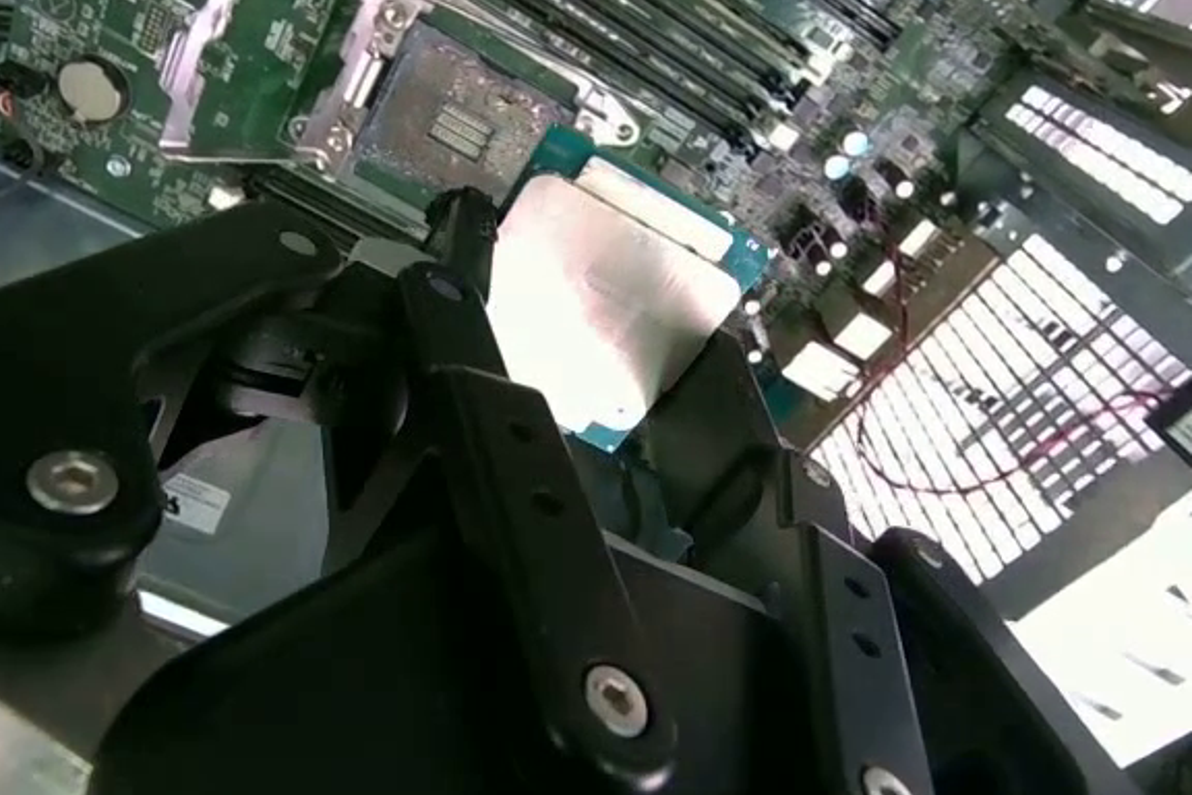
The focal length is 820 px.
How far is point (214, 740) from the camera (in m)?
0.055
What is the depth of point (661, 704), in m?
0.065
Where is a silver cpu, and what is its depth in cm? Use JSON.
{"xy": [611, 309], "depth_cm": 15.0}
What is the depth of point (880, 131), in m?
0.272
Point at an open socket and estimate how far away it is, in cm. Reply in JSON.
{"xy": [458, 123], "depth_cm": 27.5}
